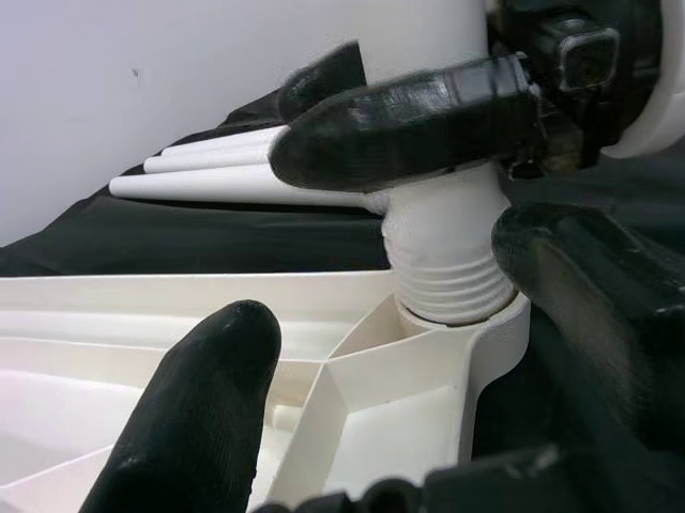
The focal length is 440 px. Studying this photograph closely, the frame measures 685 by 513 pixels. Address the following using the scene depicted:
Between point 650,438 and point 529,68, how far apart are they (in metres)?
0.083

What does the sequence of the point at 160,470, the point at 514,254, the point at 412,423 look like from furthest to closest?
the point at 412,423
the point at 514,254
the point at 160,470

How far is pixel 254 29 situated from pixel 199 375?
88.1 centimetres

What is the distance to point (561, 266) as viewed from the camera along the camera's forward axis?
0.242ft

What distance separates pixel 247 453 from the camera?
0.252 feet

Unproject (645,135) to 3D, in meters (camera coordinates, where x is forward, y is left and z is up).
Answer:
(0.118, -0.081, 0.032)

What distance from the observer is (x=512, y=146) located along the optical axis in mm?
112

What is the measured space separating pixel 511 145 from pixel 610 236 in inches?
1.90

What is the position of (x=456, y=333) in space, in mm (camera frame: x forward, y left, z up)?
(181, -45, -33)

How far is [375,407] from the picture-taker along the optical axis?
7.37 inches

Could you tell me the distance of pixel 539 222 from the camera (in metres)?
0.083

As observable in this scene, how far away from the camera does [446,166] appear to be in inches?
4.48

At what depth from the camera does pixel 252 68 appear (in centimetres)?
83.7

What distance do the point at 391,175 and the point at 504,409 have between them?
13.3 centimetres

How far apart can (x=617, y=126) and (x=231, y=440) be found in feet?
0.396

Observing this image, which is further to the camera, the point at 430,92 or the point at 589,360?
the point at 430,92

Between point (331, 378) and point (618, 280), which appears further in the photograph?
point (331, 378)

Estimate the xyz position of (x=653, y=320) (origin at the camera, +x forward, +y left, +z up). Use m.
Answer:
(0.056, -0.040, -0.008)

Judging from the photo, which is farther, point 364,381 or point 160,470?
point 364,381

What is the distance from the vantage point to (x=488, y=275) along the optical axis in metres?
0.170

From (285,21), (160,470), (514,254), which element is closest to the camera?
(160,470)

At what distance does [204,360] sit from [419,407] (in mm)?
128

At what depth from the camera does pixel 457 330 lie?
7.12 inches
